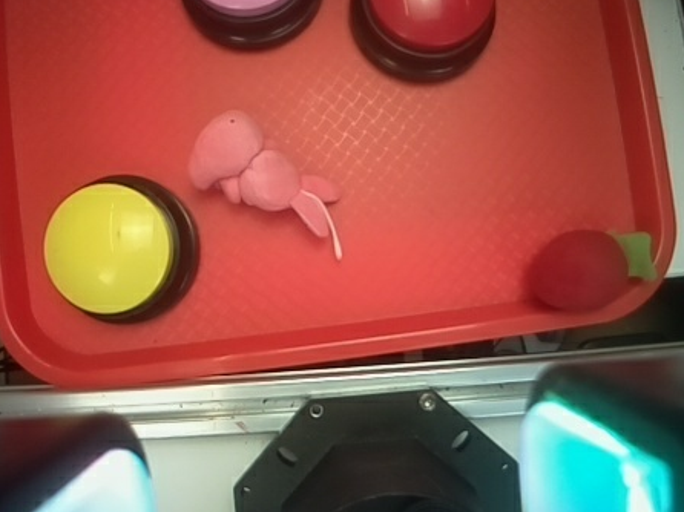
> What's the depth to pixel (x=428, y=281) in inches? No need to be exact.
12 inches
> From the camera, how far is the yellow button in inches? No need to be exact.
10 inches
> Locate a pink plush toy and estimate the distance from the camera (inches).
(x=253, y=175), 11 inches
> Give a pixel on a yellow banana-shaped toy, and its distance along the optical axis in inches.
not found
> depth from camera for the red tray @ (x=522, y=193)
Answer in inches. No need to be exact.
12 inches
